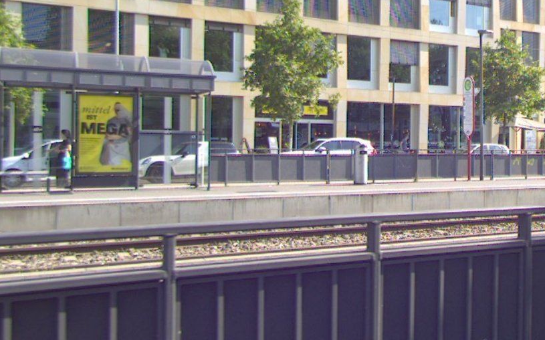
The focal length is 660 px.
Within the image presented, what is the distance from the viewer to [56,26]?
3356 centimetres

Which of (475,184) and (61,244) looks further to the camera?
(475,184)

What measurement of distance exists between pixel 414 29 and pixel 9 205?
103 ft

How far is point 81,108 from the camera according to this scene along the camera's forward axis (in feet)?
54.1

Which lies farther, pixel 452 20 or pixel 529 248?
pixel 452 20

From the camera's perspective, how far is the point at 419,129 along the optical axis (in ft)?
131

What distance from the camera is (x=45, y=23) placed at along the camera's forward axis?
33.5m

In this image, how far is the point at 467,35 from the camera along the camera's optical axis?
40533mm

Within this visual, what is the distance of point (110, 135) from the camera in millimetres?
16662

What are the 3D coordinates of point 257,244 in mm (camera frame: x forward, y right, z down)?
(9206, -169, 960)

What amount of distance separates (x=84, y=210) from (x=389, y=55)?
29.5 metres

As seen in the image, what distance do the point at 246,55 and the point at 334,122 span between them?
20.1 feet

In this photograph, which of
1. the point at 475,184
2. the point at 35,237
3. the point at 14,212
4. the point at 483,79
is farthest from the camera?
the point at 483,79

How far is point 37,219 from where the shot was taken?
12.2m

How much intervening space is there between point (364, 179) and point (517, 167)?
22.5 ft

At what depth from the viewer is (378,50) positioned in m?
38.7

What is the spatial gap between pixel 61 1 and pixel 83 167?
19.5 m

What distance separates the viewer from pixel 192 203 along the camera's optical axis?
13077 mm

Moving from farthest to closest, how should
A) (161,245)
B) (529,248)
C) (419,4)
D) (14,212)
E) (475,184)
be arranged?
(419,4) → (475,184) → (14,212) → (161,245) → (529,248)

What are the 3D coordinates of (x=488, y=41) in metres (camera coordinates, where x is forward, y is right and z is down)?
(34.68, 11.80, -6.83)

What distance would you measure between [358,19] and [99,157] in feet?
80.6

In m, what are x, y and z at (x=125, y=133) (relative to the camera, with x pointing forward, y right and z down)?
(16.74, -3.35, -0.86)

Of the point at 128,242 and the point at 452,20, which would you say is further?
the point at 452,20
